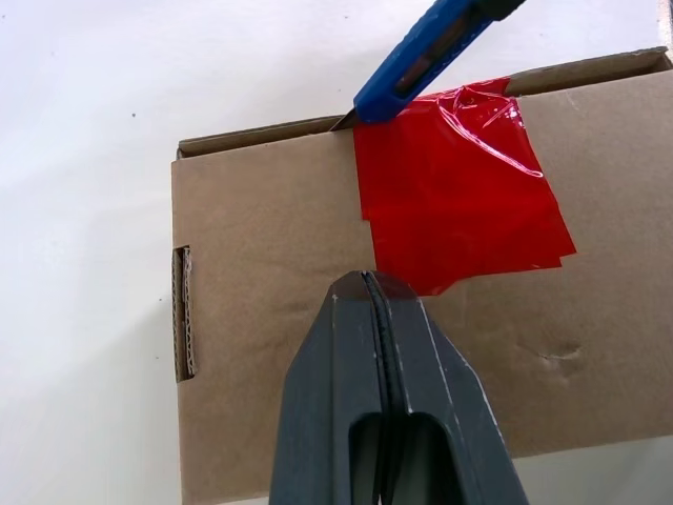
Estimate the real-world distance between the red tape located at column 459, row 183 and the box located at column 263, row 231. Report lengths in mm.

Approximately 53 millimetres.

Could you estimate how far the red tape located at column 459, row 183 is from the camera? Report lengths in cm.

Estimated at 11.0 centimetres.

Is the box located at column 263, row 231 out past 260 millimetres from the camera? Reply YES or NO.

NO

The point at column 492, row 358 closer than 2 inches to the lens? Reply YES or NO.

NO

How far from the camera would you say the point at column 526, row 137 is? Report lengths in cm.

Looks like 11.5 centimetres.

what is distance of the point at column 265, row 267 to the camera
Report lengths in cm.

Depth: 10.7 centimetres.

